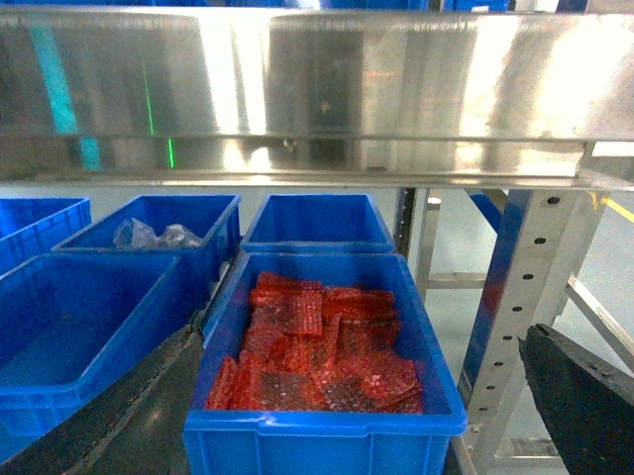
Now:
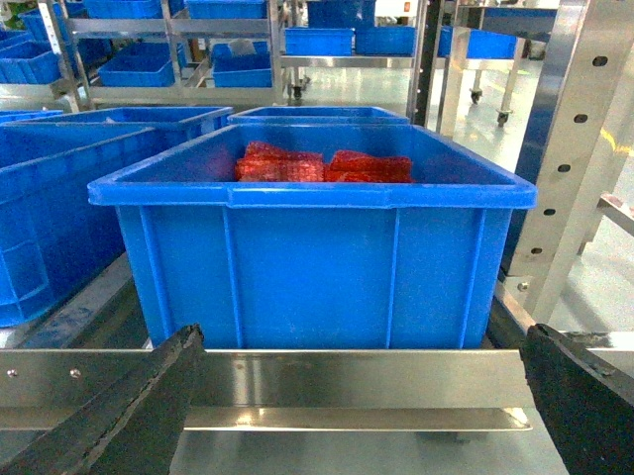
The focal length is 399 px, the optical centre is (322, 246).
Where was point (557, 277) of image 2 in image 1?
[503, 417]
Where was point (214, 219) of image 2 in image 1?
[248, 437]
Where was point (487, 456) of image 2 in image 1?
out of view
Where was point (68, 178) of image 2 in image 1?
[127, 349]
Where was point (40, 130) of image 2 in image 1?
[85, 257]
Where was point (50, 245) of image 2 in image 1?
hidden
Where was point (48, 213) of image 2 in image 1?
hidden
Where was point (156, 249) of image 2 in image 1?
[206, 450]
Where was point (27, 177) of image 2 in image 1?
[104, 369]
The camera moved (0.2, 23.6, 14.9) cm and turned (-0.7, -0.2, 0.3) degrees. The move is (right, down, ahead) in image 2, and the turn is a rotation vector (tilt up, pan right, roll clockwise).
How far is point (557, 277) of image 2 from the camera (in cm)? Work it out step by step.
Same point in image 1: (503, 417)
Lens distortion: small
Corrected for the turn = (503, 417) rotated by (0.7, 0.2, -0.3) degrees = (505, 411)
Parallax in y = 411 - 277 = 134 px
Pixels from centre = 411 - 246 = 165 px
Depth = (focal length × move down - pixels from centre × move ahead) / parallax = (399 × 23.6 - 165 × 14.9) / 134 = (9416.4 - 2458.5) / 134 = 6957.9 / 134 = 51.9 cm
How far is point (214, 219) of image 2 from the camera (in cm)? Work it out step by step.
Same point in image 1: (248, 437)
Lens distortion: small
Corrected for the turn = (248, 437) rotated by (0.7, 0.2, -0.3) degrees = (251, 431)
Parallax in y = 431 - 219 = 212 px
Pixels from centre = 431 - 246 = 185 px
Depth = (focal length × move down - pixels from centre × move ahead) / parallax = (399 × 23.6 - 185 × 14.9) / 212 = (9416.4 - 2756.5) / 212 = 6659.9 / 212 = 31.4 cm
